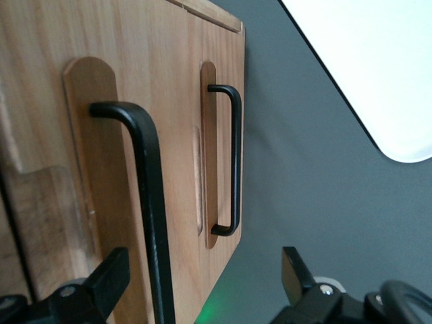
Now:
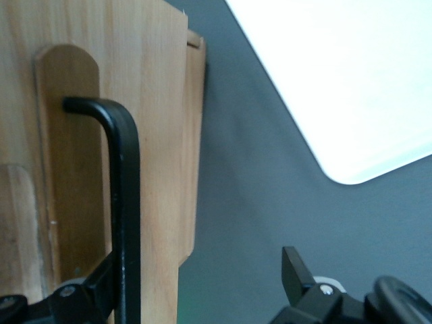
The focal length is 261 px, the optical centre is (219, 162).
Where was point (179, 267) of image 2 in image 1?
[227, 255]
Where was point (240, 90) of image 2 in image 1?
[285, 73]
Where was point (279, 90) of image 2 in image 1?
[329, 70]
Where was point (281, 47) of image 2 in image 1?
[330, 23]
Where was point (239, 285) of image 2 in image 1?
hidden
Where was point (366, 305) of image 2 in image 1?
on the gripper
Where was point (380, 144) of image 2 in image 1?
out of view
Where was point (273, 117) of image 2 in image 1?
[323, 98]
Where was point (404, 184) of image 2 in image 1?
out of view
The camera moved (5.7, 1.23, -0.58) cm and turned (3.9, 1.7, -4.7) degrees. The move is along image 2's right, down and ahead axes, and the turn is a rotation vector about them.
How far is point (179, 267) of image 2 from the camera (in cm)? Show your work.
Match in image 1: (227, 255)
Lens distortion: small
Corrected for the turn = (227, 255) rotated by (-3.9, -1.7, 4.7) degrees = (211, 276)
Disparity in x = 211 - 179 = 32 px
Pixels from centre = 211 - 219 = -8 px
Depth = (focal length * move right - pixels from centre * move ahead) / disparity = (261 * 5.7 - (-8) * (-0.58)) / 32 = (1487.7 - 4.64) / 32 = 1483.06 / 32 = 46.3 cm
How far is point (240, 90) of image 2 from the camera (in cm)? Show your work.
Match in image 1: (285, 73)
Lens distortion: small
Corrected for the turn = (285, 73) rotated by (-3.9, -1.7, 4.7) degrees = (282, 98)
Disparity in x = 282 - 240 = 42 px
Pixels from centre = 282 - 219 = 63 px
Depth = (focal length * move right - pixels from centre * move ahead) / disparity = (261 * 5.7 - 63 * (-0.58)) / 42 = (1487.7 - (-36.54)) / 42 = 1524.24 / 42 = 36.3 cm
